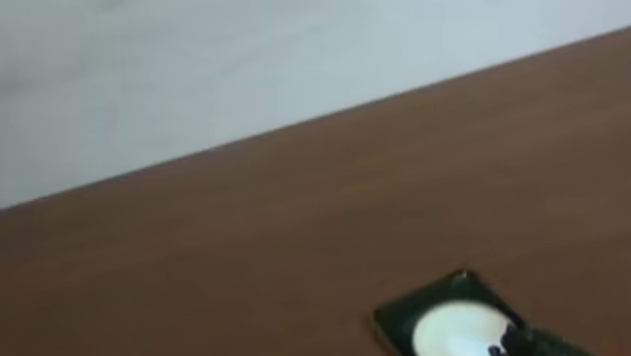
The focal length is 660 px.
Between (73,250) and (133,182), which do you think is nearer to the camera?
(73,250)

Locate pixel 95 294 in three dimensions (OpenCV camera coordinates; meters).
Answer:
(-0.170, 0.091, 0.493)

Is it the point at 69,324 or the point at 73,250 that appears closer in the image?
the point at 69,324

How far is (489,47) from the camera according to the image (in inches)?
25.66

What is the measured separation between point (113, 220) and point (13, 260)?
3.74 inches

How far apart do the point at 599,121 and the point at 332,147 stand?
21.3cm

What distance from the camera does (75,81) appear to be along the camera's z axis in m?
0.576

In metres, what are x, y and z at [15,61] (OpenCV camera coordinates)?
(-0.273, -0.105, 0.554)

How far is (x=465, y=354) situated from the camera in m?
0.388

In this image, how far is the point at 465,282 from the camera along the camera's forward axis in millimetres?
433

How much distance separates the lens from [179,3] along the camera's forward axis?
561 millimetres

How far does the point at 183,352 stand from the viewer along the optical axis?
42.9cm

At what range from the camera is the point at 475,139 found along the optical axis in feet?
1.864

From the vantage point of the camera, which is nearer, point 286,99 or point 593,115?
point 593,115

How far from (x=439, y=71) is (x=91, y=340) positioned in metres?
0.405

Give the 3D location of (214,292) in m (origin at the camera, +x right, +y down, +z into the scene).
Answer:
(-0.074, 0.082, 0.472)

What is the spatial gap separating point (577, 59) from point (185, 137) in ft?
1.225

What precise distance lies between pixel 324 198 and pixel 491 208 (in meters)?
0.127

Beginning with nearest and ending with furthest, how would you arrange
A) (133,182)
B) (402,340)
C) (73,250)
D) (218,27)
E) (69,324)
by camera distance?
(402,340), (69,324), (73,250), (218,27), (133,182)

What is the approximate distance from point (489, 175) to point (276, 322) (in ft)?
0.664

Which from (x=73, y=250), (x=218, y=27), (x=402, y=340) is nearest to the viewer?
(x=402, y=340)

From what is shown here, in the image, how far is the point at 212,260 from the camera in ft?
1.648

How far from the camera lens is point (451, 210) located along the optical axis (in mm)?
498
